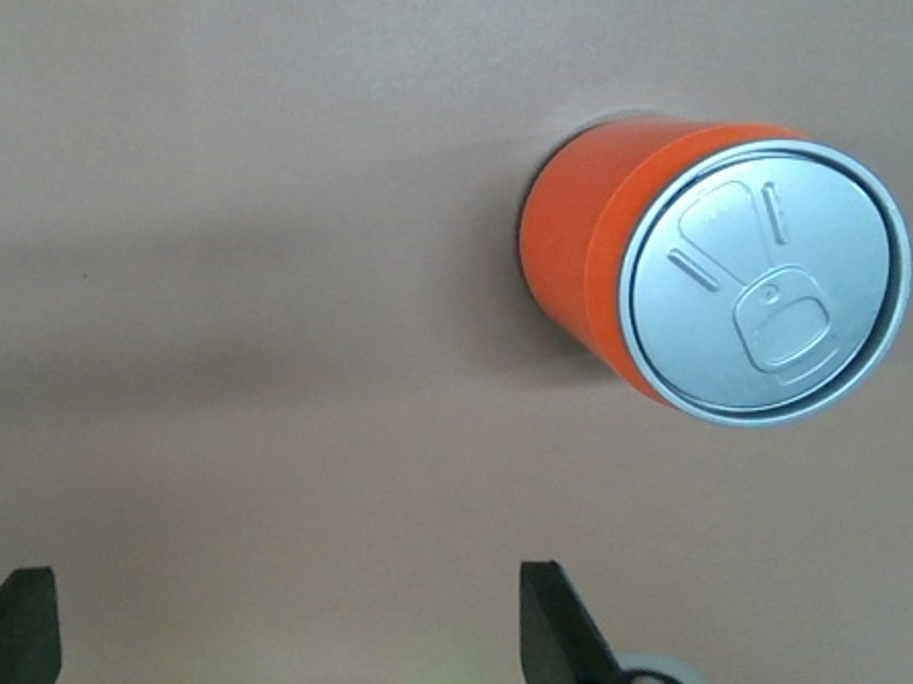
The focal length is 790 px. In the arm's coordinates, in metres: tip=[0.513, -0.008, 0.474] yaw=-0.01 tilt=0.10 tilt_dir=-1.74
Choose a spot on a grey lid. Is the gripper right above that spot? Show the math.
Grey lid: at (767, 264)
Spot straight below the gripper: (331, 238)
Offset right in the image ≈ 0.246 m
Offset up in the image ≈ 0.011 m (measured parallel to the ground, though from here the point appears below the landing spot)
Image right, in the arm's axes = (cos(yaw), sin(yaw)) = (cos(-0.01), sin(-0.01)) = (1.000, -0.010)
Image up, in the arm's axes = (-sin(yaw), cos(yaw)) = (0.010, 1.000)
Move = offset right × image right + offset up × image up = 0.246 × (1.000, -0.010) + 0.011 × (0.010, 1.000) = (0.246, 0.009) m
Target = tip + move = (0.513, -0.008) + (0.246, 0.009) = (0.759, 0.001) m
Distance to move = √(0.246² + 0.009²) = 0.246 m
Lined up (within 0.02 m)? 0.246 ≥ 0.02, so no
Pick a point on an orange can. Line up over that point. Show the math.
Orange can: at (727, 260)
Spot straight below the gripper: (331, 238)
Offset right in the image ≈ 0.223 m
Offset up in the image ≈ 0.014 m (measured parallel to the ground, though from here the point appears below the landing spot)
Image right, in the arm's axes = (cos(yaw), sin(yaw)) = (cos(-0.01), sin(-0.01)) = (1.000, -0.010)
Image up, in the arm's axes = (-sin(yaw), cos(yaw)) = (0.010, 1.000)
Move = offset right × image right + offset up × image up = 0.223 × (1.000, -0.010) + 0.014 × (0.010, 1.000) = (0.223, 0.012) m
Target = tip + move = (0.513, -0.008) + (0.223, 0.012) = (0.736, 0.004) m
Distance to move = √(0.223² + 0.012²) = 0.223 m
Already lined up (within 0.02 m)? 0.223 ≥ 0.02, so no
